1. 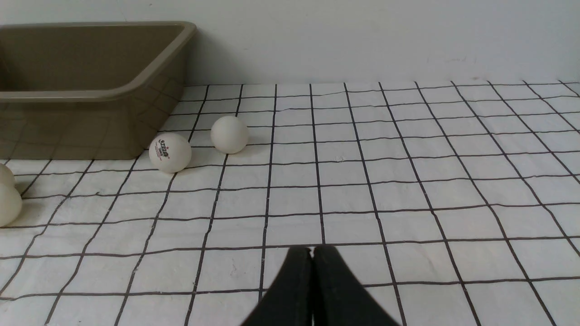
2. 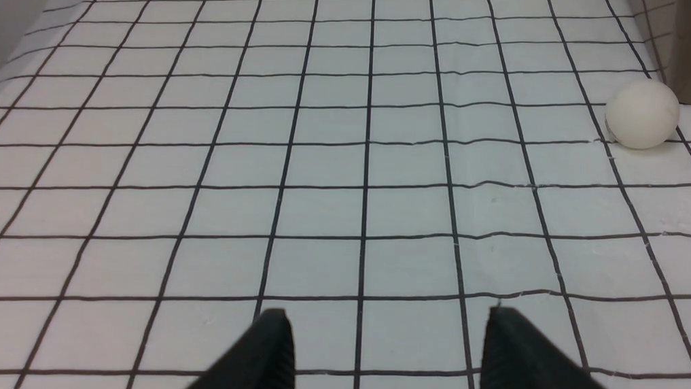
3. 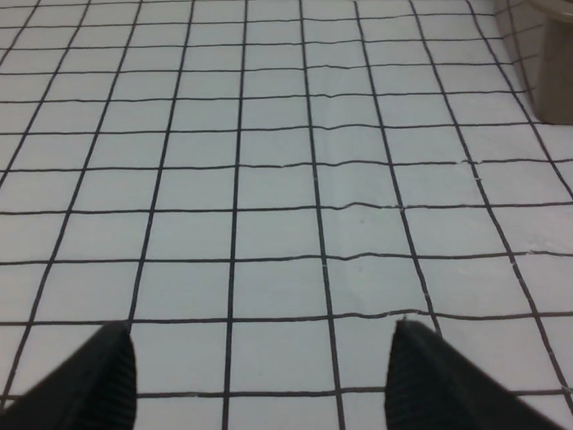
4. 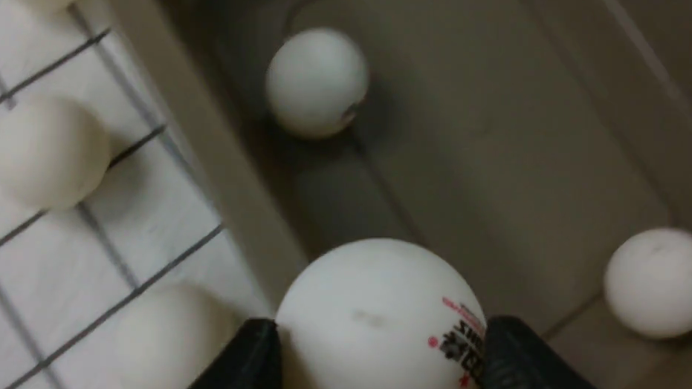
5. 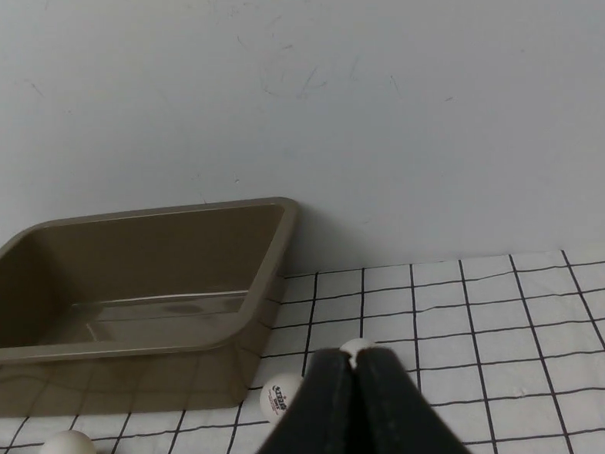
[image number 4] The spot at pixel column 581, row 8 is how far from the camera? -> Relative to the camera, the spot at pixel column 581, row 8 sits at a depth of 29.5 cm.
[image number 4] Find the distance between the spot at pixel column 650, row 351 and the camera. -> The distance between the camera and the spot at pixel column 650, row 351 comes out to 26.2 cm.
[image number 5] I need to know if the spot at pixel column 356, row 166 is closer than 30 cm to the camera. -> no
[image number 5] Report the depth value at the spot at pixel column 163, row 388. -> Along the camera's viewing axis, the spot at pixel column 163, row 388 is 55.6 cm out.
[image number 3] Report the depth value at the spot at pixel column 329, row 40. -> Along the camera's viewing axis, the spot at pixel column 329, row 40 is 50.9 cm out.
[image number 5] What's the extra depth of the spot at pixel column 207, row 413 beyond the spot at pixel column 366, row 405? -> Taking the spot at pixel column 366, row 405 as the reference, the spot at pixel column 207, row 413 is farther away by 47.2 cm.
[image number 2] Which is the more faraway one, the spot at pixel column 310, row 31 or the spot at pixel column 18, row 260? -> Of the two, the spot at pixel column 310, row 31 and the spot at pixel column 18, row 260, the farther is the spot at pixel column 310, row 31.
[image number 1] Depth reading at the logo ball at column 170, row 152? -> The image puts the logo ball at column 170, row 152 at a depth of 39.8 cm.
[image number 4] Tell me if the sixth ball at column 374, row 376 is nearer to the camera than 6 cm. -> no
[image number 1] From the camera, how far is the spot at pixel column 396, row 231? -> The range from the camera to the spot at pixel column 396, row 231 is 33.5 cm.
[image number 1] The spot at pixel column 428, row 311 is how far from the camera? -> The distance between the camera and the spot at pixel column 428, row 311 comes out to 27.3 cm.
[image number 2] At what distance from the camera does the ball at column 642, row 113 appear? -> The ball at column 642, row 113 has a depth from the camera of 34.4 cm.
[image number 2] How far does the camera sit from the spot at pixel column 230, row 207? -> By my estimate, the spot at pixel column 230, row 207 is 34.4 cm from the camera.
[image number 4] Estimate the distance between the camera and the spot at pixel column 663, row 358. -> The scene depth at the spot at pixel column 663, row 358 is 26.2 cm.
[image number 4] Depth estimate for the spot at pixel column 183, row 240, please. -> The distance between the camera and the spot at pixel column 183, row 240 comes out to 26.9 cm.
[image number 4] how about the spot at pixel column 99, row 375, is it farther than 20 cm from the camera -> yes
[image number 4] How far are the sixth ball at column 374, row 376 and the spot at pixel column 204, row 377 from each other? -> The direct distance between the sixth ball at column 374, row 376 and the spot at pixel column 204, row 377 works out to 2.7 cm.
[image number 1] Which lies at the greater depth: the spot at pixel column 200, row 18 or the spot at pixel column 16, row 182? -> Of the spot at pixel column 200, row 18 and the spot at pixel column 16, row 182, the one sitting further away is the spot at pixel column 200, row 18.
